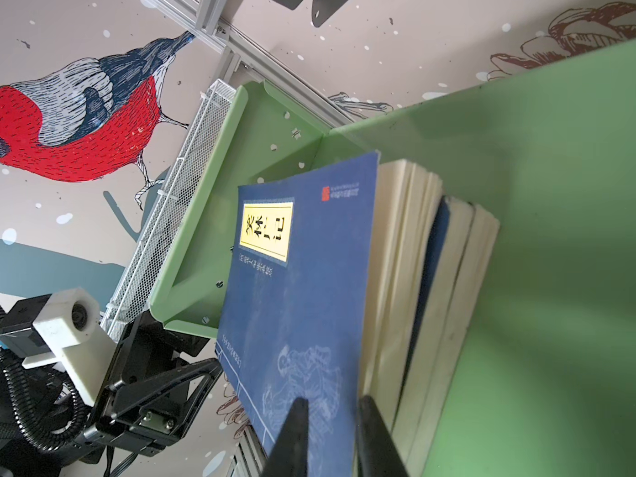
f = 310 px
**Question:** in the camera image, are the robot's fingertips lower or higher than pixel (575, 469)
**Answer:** higher

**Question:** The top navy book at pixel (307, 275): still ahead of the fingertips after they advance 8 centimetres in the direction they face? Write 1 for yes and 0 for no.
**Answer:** 0

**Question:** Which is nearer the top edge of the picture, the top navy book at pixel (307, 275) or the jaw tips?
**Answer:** the top navy book at pixel (307, 275)

